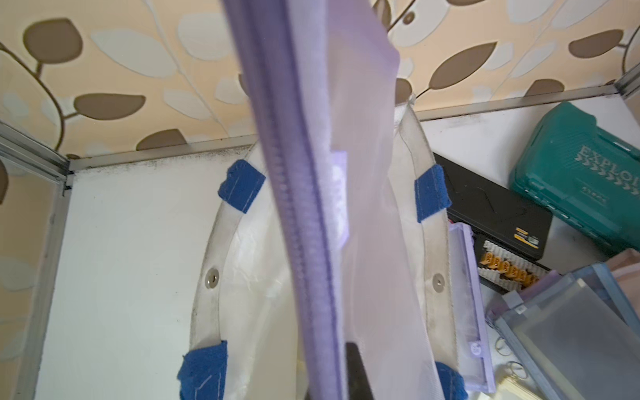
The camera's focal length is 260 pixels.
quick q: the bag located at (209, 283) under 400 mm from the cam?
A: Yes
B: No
A
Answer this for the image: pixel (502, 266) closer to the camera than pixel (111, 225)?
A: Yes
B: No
A
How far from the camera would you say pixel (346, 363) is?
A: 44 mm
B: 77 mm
B
